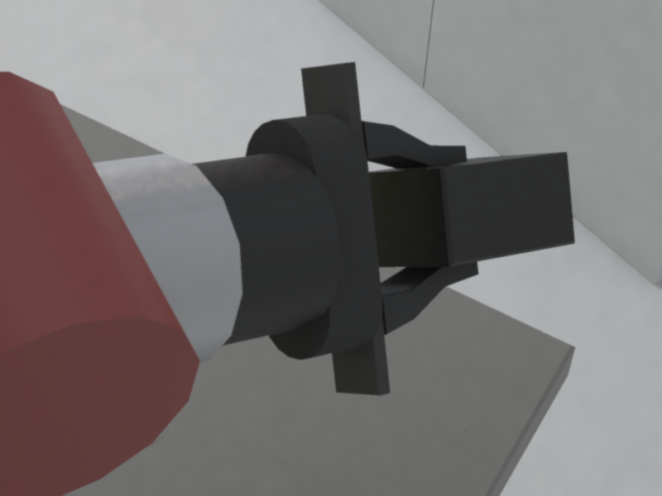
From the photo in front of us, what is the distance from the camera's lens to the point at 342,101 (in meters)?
0.652

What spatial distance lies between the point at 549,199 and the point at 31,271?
254 mm

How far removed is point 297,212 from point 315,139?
36mm

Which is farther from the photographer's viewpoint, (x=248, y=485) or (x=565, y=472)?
(x=565, y=472)

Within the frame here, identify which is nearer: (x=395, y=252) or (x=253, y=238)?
(x=253, y=238)

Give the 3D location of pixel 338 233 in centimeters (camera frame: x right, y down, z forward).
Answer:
(0.3, -0.5, 62.0)

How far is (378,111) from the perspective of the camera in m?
2.105

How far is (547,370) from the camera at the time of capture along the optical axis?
0.863m

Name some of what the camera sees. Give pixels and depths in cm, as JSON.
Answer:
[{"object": "block", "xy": [472, 210], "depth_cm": 67.5}]

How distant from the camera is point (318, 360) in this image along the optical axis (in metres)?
0.862

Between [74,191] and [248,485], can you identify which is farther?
[248,485]

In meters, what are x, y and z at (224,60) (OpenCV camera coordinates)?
(-0.124, -0.218, 2.141)

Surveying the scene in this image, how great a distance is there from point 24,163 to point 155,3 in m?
1.673

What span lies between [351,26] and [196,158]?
0.872 ft

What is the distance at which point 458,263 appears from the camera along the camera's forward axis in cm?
67.0

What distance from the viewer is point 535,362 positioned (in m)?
0.865

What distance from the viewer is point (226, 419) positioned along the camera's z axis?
841mm

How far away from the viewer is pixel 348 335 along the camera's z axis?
2.115 feet
